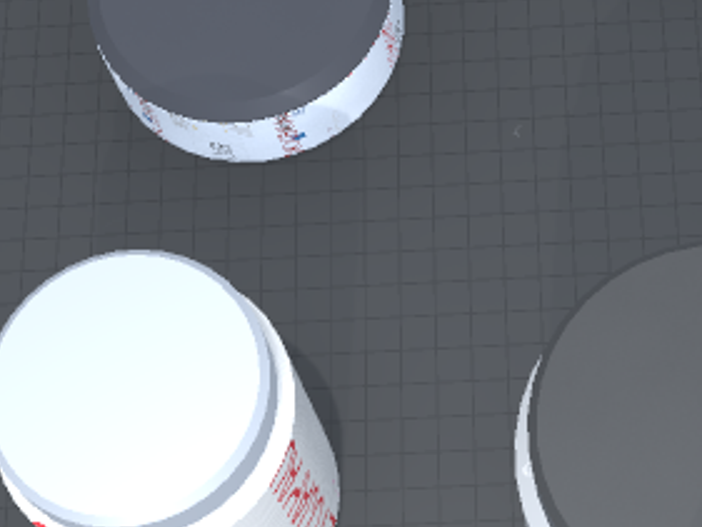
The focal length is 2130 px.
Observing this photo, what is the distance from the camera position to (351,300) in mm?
581

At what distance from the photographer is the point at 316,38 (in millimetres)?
572

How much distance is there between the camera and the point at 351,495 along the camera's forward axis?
0.562m

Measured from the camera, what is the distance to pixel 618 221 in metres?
0.580
